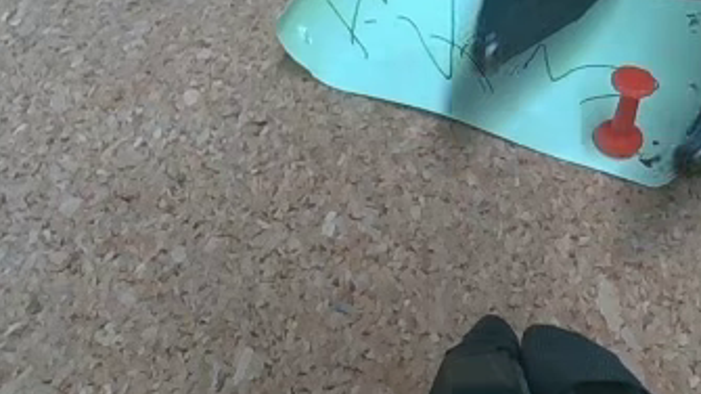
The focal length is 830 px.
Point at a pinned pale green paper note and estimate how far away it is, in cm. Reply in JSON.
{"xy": [379, 26], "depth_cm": 15.0}
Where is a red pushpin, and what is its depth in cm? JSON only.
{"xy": [616, 137], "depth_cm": 13.3}
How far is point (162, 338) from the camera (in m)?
0.109
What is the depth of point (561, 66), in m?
0.145
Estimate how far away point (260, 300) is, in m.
0.113
